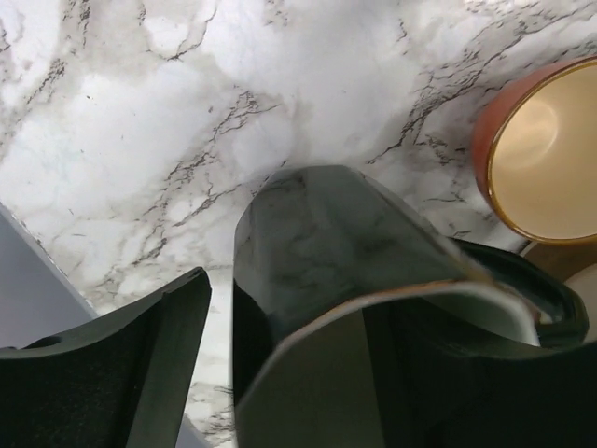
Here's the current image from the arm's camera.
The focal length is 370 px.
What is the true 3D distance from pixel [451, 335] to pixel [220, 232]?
15.3 centimeters.
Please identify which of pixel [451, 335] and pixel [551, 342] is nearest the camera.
Pixel [451, 335].
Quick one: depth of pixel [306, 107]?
17.6 centimeters.
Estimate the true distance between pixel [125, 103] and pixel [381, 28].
12.8 centimeters.
